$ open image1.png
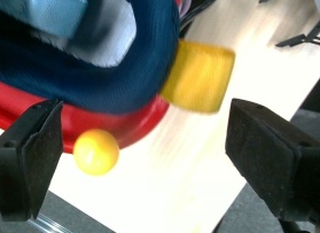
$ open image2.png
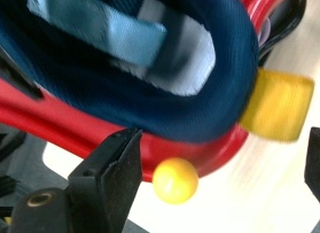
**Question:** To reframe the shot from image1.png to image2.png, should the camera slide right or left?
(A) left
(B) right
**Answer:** A

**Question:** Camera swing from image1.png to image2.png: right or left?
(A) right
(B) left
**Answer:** B

